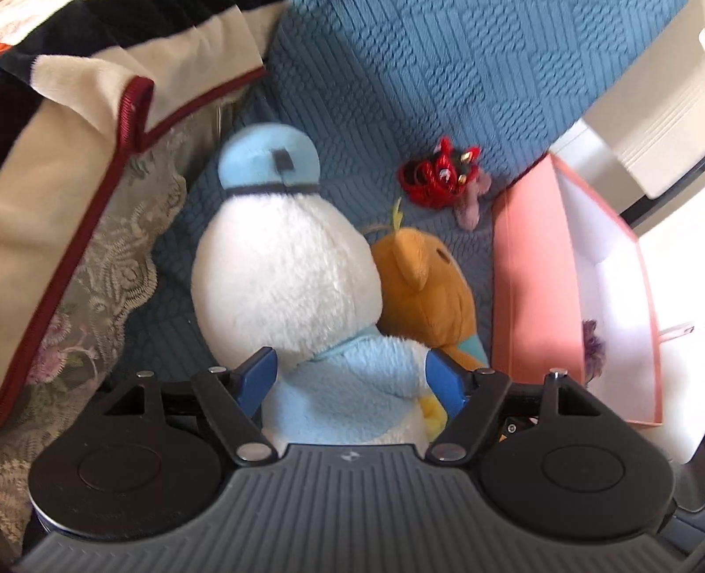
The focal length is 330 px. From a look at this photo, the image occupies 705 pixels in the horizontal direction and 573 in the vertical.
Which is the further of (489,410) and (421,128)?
(421,128)

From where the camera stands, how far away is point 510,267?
0.392 m

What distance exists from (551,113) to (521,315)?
25.9 centimetres

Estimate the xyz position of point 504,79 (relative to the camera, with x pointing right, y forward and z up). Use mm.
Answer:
(177, 307, 246)

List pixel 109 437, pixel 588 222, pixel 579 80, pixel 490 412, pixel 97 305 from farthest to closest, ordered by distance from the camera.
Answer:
pixel 588 222 → pixel 579 80 → pixel 97 305 → pixel 490 412 → pixel 109 437

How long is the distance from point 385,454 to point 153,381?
0.073 meters

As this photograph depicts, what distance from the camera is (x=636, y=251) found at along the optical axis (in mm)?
463

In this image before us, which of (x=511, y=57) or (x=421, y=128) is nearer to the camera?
(x=511, y=57)

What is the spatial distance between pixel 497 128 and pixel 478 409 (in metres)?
0.406

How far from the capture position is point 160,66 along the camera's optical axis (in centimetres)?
15.9

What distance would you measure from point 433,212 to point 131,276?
35.1 centimetres

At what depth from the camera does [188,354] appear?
22.6cm

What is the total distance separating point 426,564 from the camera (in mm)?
35

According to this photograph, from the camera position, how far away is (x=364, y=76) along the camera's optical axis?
13.47 inches

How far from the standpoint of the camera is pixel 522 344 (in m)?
0.329

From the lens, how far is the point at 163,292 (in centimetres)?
23.0

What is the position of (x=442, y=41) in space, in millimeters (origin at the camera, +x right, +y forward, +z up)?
(97, 287, 276)
